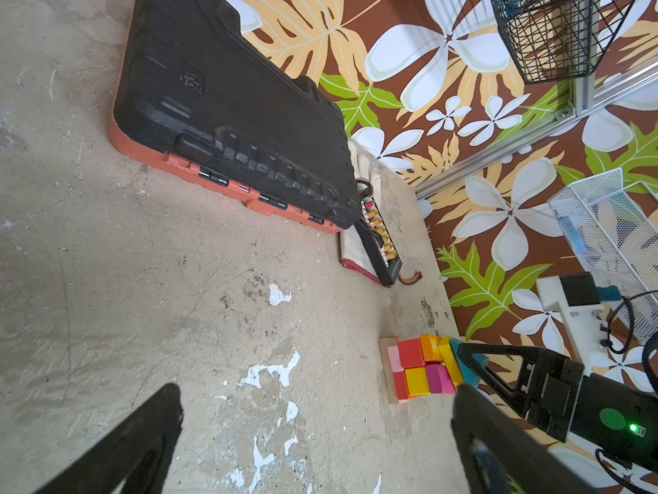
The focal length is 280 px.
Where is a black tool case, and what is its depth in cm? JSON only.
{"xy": [208, 103], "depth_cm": 21.9}
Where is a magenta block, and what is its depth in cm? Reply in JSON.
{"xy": [441, 385], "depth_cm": 32.0}
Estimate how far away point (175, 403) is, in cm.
9.1
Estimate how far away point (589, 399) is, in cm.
24.9
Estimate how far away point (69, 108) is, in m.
0.198
